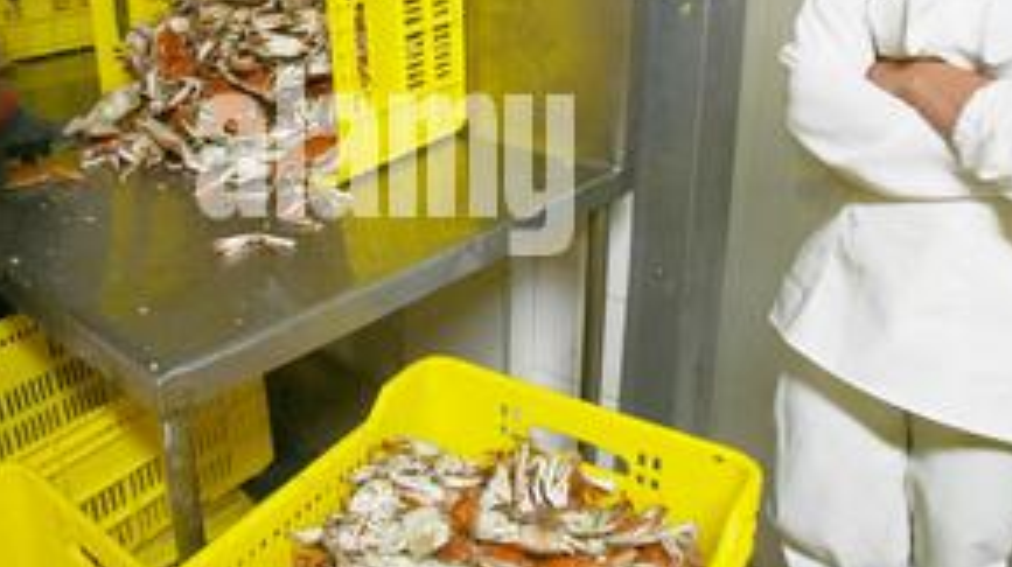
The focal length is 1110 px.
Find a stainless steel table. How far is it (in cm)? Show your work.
Position in the image: (337, 274)
Edge pixels: (15, 302), (625, 92)
Apparent size = √((625 − 15)² + (302 − 92)²) = 645 px
Physical size ≈ 74.6 cm
Distance from the camera = focal length × physical size ÷ apparent size = 1110 × 74.6 ÷ 645 = 128.4 cm
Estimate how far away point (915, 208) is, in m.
1.224
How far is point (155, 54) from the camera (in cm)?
163.2
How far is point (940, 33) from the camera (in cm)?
118.2
